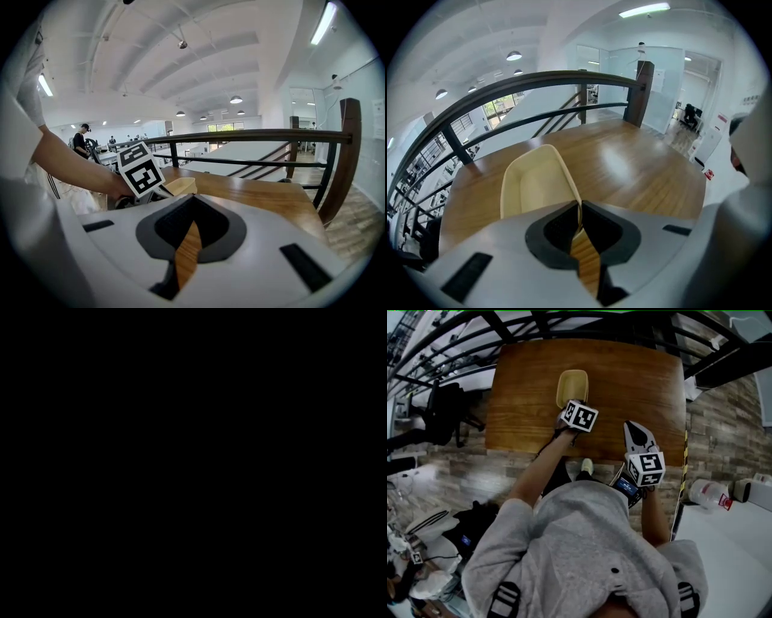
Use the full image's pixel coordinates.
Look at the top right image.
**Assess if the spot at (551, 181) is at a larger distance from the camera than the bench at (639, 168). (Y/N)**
N

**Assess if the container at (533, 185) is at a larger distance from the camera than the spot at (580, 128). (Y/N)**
N

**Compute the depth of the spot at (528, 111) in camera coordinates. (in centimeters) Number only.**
175.9

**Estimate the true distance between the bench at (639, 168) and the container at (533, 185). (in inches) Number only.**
11.8

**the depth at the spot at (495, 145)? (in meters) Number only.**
1.732

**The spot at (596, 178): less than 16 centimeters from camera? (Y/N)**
N

